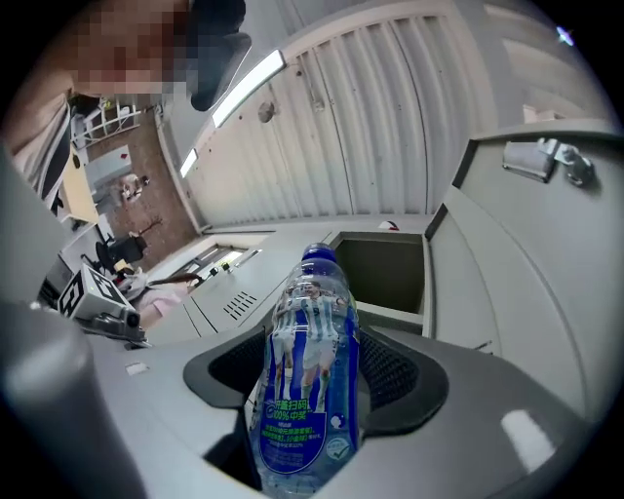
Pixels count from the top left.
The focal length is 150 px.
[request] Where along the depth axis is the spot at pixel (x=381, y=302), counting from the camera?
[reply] 47.7 cm
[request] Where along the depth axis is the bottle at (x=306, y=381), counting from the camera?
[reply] 5.9 cm
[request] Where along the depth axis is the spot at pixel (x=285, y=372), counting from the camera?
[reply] 6.4 cm
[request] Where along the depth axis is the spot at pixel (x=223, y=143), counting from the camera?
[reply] 188.8 cm
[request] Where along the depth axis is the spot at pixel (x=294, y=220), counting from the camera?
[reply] 189.3 cm
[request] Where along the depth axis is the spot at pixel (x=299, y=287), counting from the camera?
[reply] 9.6 cm
